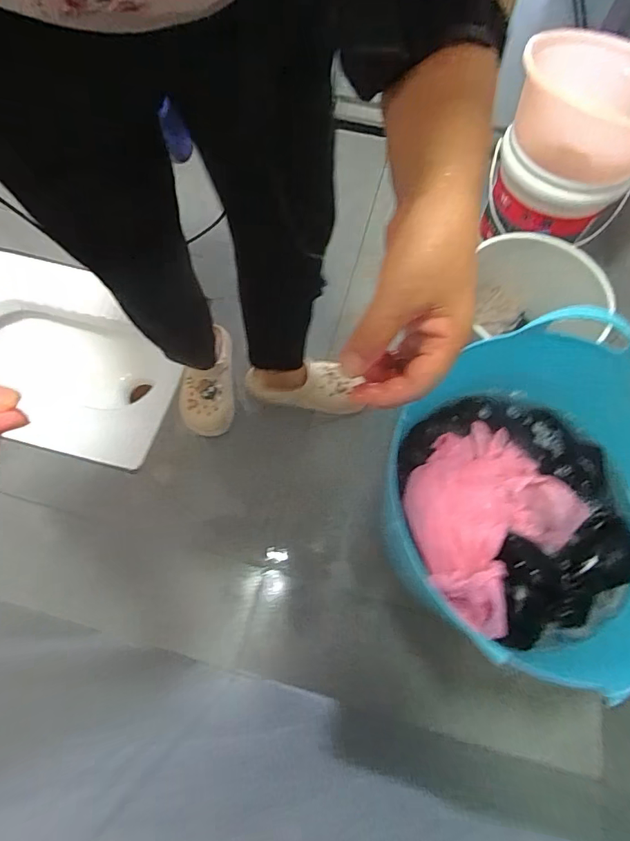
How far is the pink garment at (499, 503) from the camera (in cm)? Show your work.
Edge pixels: (562, 481), (457, 614)
Physical size ≈ 23.7 cm
Apparent size = √((562 - 457)² + (614 - 481)²) = 169 px
Focal length ≈ 440 px
Distance from the camera = focal length × physical size / apparent size = 440 × 23.7 / 169 = 61.7 cm
